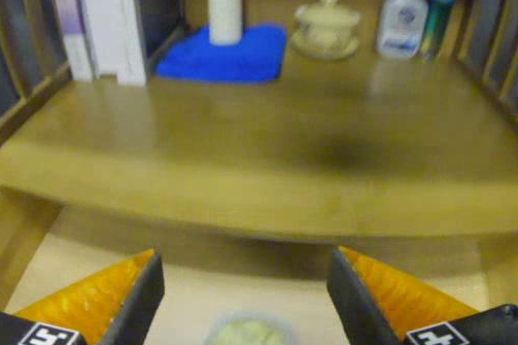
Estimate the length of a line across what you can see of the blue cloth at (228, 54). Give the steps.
Actual size ≈ 12.7 cm
Endpoints: (166, 54), (282, 54)
Size in pixels = 282 - 166 = 116 px
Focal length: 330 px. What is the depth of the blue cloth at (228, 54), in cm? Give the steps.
Depth = focal length · actual size / size in pixels = 330 · 12.7 / 116 = 36.1 cm
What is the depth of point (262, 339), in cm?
21.6
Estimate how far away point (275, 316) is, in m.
0.242
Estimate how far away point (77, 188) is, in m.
0.213
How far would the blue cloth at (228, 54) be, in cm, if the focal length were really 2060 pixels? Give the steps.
Depth = focal length · actual size / size in pixels = 2060 · 12.7 / 116 = 225.5 cm
